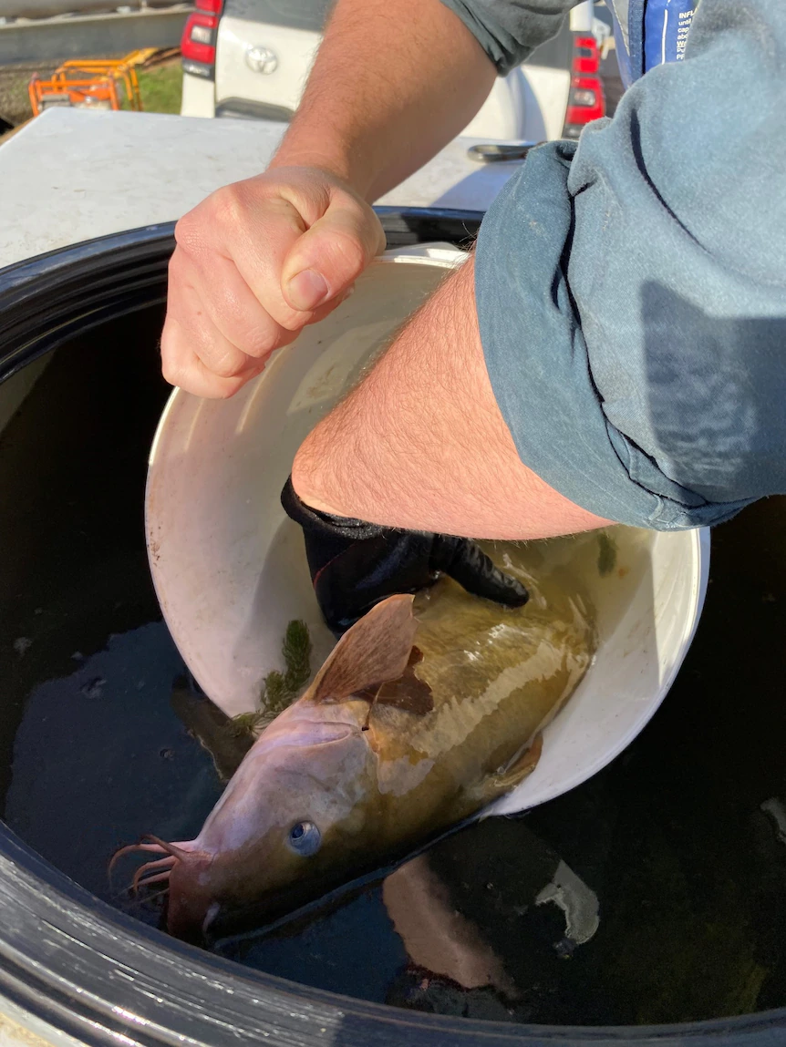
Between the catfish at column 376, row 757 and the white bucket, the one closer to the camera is the catfish.
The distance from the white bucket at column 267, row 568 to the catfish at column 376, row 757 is 0.156 meters.
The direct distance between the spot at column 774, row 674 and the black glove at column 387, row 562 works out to 0.216 meters.
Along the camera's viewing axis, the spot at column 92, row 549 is 0.606 meters out.
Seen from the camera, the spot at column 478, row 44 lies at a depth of 0.627 meters.
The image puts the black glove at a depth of 0.602 meters.
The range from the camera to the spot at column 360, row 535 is 0.565 meters.
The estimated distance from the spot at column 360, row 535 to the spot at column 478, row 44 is 0.289 meters.
